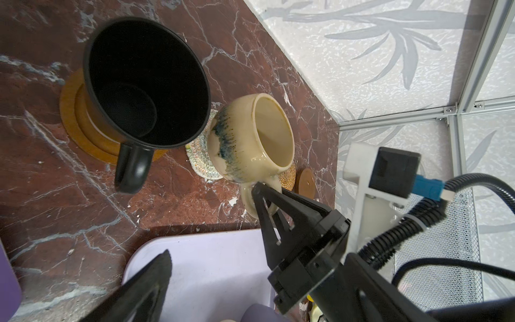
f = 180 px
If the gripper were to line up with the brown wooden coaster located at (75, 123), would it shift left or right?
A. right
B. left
B
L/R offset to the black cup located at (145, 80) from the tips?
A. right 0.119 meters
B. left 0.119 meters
B
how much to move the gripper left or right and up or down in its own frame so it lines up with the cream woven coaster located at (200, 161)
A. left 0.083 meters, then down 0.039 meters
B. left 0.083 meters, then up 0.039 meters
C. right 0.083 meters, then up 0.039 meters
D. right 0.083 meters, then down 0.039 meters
A
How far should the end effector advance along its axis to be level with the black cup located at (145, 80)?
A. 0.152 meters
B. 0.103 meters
A
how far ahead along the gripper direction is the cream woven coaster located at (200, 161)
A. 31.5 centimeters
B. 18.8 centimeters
B
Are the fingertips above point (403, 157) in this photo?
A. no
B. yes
A
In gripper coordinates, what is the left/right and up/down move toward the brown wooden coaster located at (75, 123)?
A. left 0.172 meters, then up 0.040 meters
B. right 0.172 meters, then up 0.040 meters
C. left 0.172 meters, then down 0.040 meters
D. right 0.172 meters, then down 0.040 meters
A
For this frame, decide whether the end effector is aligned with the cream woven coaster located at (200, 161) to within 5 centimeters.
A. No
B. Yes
A
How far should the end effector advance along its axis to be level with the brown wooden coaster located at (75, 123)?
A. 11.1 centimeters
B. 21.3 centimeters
A
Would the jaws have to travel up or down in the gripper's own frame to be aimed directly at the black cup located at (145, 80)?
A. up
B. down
A
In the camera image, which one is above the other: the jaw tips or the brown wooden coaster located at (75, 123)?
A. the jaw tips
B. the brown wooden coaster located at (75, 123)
B
